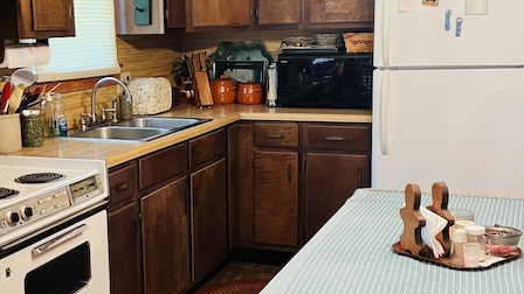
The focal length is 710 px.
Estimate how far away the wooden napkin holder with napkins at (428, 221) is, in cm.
184.2
